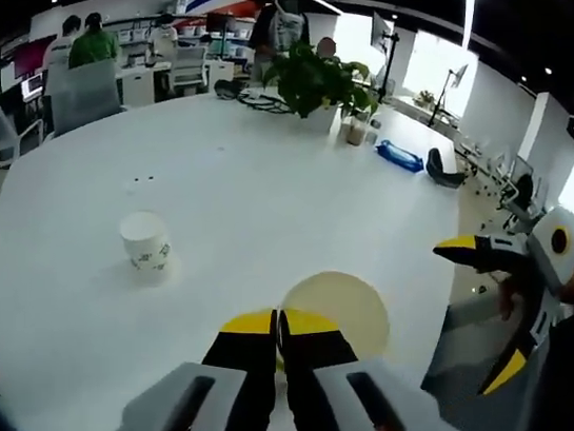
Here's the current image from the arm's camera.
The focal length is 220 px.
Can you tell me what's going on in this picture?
A gripper with yellow-tipped jaws is held over a white table with a cup and a round pale dish, in an office with people in the background.
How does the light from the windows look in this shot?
Very bright and overexposed.
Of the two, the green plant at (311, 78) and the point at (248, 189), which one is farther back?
green plant at (311, 78)
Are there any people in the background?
Yes, there are.
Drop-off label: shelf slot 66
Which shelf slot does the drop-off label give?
The label gives shelf slot 66.
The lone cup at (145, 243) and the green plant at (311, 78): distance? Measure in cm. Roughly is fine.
59
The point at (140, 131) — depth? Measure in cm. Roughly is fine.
55
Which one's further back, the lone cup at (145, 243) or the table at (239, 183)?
table
